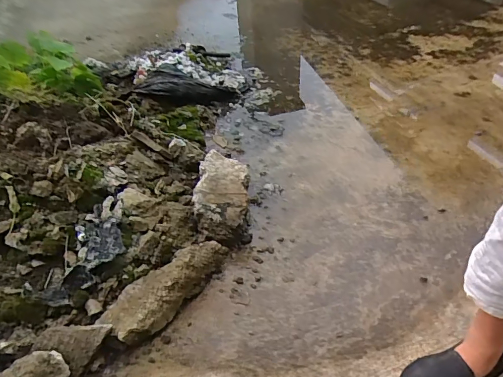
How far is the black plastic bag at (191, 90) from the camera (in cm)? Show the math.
Opposite edges: (137, 85), (233, 98)
Real size ~ 36.0 cm
Size in pixels = sqrt((233 - 137)**2 + (98 - 85)**2) = 97 px
Focal length ~ 380 px
Depth = focal length * real size / size in pixels = 380 * 36.0 / 97 = 141.0 cm
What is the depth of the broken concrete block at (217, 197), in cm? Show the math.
Opposite edges: (219, 152), (219, 243)
Real size ~ 23.6 cm
Size in pixels = 243 - 152 = 91 px
Depth = focal length * real size / size in pixels = 380 * 23.6 / 91 = 98.5 cm
